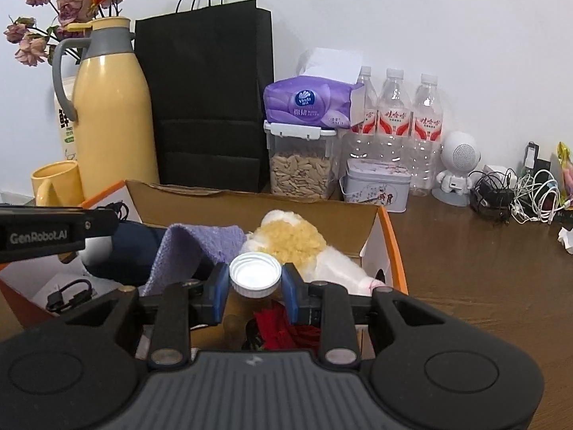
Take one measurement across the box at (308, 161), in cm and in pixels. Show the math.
True span ~ 10.9 cm
Edges: (269, 158), (338, 165)
Apparent span = sqrt((338 - 269)**2 + (165 - 158)**2) = 69 px
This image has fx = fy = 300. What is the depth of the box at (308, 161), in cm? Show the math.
Depth = focal length * true span / apparent span = 300 * 10.9 / 69 = 47.4 cm
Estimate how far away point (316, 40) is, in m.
0.484
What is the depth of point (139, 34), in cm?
46.7
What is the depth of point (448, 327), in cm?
5.9
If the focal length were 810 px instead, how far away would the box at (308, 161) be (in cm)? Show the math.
Depth = focal length * true span / apparent span = 810 * 10.9 / 69 = 128.0 cm
